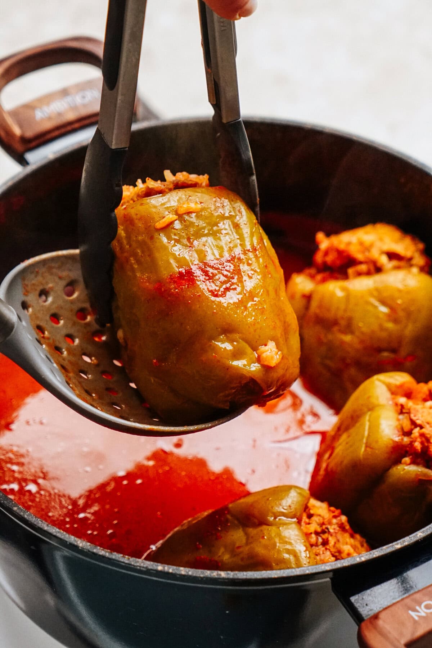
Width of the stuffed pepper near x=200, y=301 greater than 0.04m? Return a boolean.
True
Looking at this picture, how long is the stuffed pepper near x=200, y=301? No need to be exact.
Roughly 0.10m.
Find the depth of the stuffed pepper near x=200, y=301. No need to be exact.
Around 0.43m.
